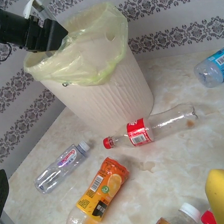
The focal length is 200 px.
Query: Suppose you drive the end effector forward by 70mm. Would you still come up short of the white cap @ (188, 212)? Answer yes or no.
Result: Yes.
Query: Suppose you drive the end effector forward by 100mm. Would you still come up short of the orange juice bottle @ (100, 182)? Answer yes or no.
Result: Yes.
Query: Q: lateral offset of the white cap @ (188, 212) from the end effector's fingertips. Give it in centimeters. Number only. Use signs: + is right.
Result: 13.0
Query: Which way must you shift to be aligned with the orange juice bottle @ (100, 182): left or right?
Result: left
